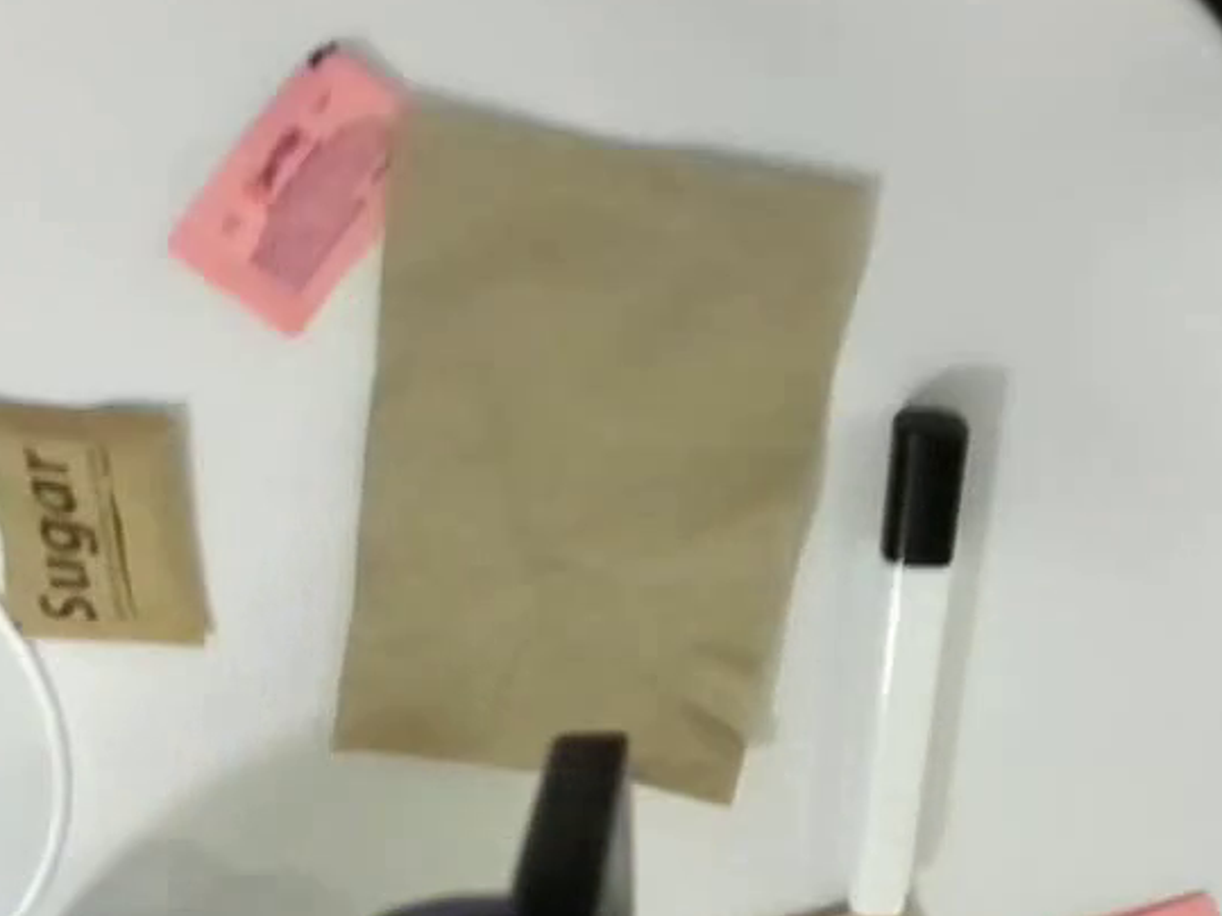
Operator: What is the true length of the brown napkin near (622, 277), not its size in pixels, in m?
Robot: The object referred to as the brown napkin near (622, 277) is roughly 0.155 metres long.
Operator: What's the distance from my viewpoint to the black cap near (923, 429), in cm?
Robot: The black cap near (923, 429) is at a depth of 38.5 centimetres.
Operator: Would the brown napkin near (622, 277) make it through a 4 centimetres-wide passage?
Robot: Nope
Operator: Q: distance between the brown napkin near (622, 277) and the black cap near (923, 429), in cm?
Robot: The real-world distance between the brown napkin near (622, 277) and the black cap near (923, 429) is approximately 7.7 centimetres.
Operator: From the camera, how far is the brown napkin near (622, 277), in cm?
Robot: The estimated depth of the brown napkin near (622, 277) from the camera is 37.6 centimetres.
